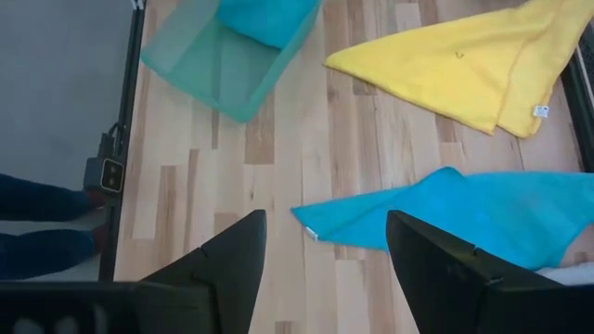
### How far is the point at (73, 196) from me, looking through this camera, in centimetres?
Maybe 122.8 cm.

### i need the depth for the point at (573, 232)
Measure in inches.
Around 16.7 in.

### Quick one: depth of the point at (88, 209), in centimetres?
I'd estimate 129.1 cm.

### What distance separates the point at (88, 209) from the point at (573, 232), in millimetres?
That's roughly 1562 mm.

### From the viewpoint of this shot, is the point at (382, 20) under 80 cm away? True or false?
true

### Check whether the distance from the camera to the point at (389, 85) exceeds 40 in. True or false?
false

